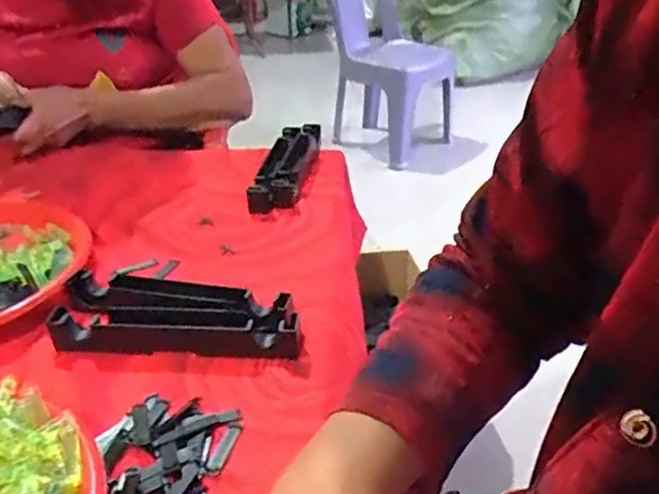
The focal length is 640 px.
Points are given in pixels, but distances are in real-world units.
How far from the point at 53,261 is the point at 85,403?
17.8 cm

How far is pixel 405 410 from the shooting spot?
320 mm

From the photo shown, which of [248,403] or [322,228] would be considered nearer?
[248,403]

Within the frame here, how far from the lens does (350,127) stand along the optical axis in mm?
2769

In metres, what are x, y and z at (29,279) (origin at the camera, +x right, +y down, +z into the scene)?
(-0.267, 0.029, 0.573)

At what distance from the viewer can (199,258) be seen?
2.081 ft

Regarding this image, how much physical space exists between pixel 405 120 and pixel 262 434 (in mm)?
2024

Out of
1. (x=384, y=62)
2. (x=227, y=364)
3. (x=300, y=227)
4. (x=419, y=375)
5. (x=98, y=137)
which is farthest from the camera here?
(x=384, y=62)

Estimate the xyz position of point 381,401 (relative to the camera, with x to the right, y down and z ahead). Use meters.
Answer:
(0.026, 0.078, 0.327)

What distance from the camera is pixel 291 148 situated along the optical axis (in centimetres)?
82.9

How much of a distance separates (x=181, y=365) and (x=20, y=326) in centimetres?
13.9

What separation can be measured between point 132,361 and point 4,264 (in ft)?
0.576

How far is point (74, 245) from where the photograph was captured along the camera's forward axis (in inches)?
24.84

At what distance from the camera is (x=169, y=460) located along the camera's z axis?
0.411 m

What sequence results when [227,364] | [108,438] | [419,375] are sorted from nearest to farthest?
[419,375], [108,438], [227,364]

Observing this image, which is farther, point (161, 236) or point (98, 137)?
point (98, 137)

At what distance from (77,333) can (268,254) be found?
20.0 centimetres

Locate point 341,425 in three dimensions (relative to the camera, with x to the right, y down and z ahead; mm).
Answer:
(6, 89, 322)

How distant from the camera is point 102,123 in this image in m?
0.928

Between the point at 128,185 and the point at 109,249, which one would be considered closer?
the point at 109,249

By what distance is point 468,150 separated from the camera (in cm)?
277.8

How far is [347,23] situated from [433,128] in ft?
2.171

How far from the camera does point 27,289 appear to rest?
0.549m
